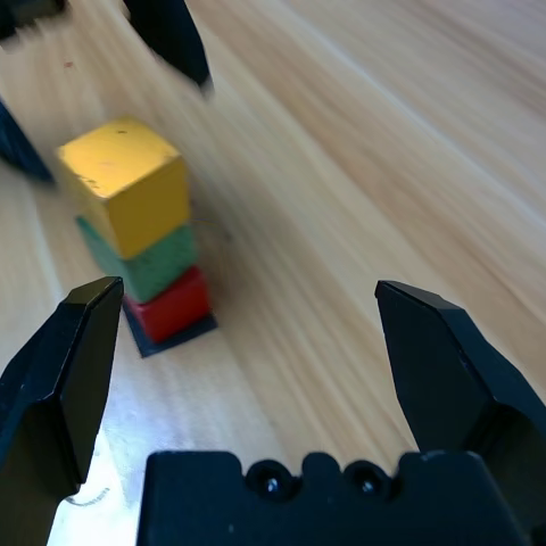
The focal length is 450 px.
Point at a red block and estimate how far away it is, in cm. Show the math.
Pixel: (181, 306)
Edges: (138, 321), (207, 290)
Apparent size = sqrt((207 - 138)^2 + (321 - 290)^2) = 76 px
True size: about 4.3 cm
Depth = focal length * true size / apparent size = 450 * 4.3 / 76 = 25.5 cm
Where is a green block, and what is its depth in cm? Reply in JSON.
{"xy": [151, 272], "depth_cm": 22.4}
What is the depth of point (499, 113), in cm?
35.2
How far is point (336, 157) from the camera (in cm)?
34.1
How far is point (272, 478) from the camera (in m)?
0.062
